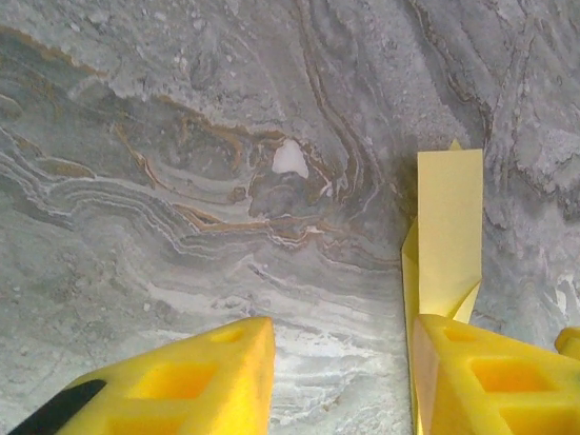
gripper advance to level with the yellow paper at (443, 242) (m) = 0.15
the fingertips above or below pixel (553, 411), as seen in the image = above
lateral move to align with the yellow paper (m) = right 0.07
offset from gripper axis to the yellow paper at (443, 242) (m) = right 0.07 and down 0.08
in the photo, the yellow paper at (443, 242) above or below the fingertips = above
